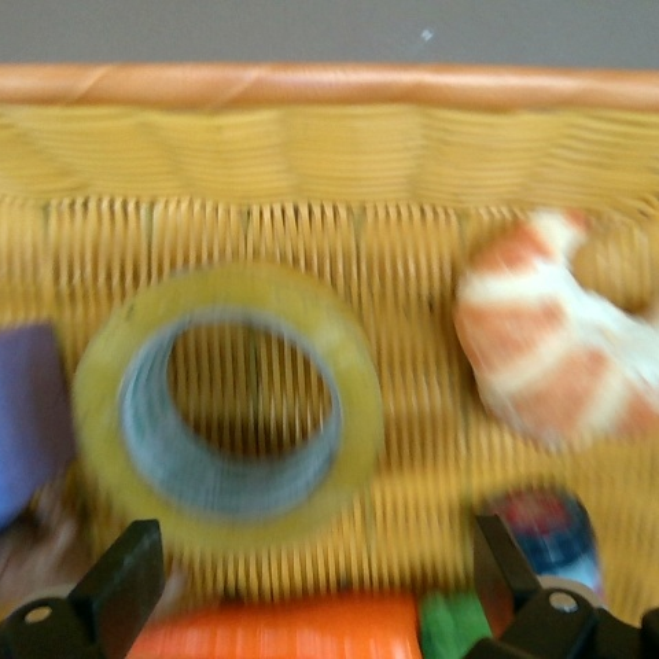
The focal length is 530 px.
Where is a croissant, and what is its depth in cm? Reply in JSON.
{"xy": [573, 371], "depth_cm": 19.0}
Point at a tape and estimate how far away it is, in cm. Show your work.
Location: (216, 501)
Edge pixels: (78, 430), (378, 387)
Size in the image = √((378 - 78)² + (430 - 387)²) = 303 px
Physical size ≈ 10.6 cm
Distance from the camera = focal length × physical size / size in the image = 530 × 10.6 / 303 = 18.5 cm
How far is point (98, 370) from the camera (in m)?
0.180
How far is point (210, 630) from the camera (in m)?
0.241
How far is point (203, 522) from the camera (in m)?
0.196
